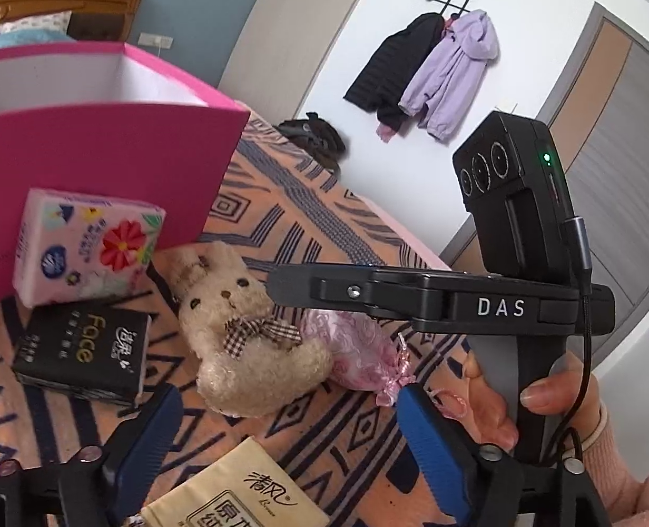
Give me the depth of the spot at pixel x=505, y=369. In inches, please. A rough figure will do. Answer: 6 inches
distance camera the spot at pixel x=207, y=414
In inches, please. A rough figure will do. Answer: 6 inches
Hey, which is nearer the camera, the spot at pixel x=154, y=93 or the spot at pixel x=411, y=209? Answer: The spot at pixel x=154, y=93
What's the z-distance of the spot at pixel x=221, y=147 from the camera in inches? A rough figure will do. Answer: 7 inches
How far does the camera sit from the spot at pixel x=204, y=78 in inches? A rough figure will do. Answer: 82 inches
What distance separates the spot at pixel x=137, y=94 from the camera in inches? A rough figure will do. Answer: 10 inches
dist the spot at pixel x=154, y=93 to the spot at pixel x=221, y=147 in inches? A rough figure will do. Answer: 5 inches
